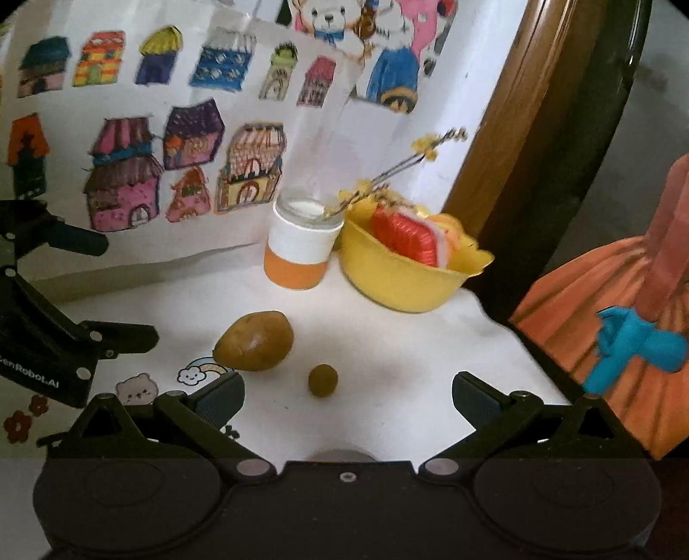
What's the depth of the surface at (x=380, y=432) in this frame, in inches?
10.9
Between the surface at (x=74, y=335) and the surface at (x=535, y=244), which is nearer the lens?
surface at (x=74, y=335)
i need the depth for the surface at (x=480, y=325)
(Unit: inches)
18.5
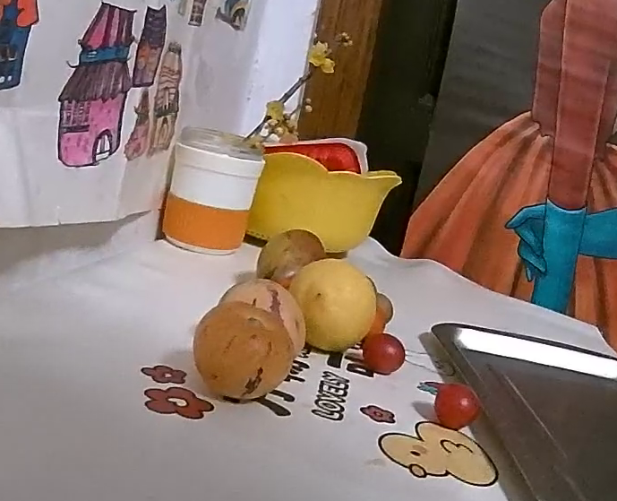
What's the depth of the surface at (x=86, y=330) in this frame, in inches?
13.4
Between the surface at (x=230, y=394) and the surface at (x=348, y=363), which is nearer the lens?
surface at (x=230, y=394)
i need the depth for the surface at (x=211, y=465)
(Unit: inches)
9.3
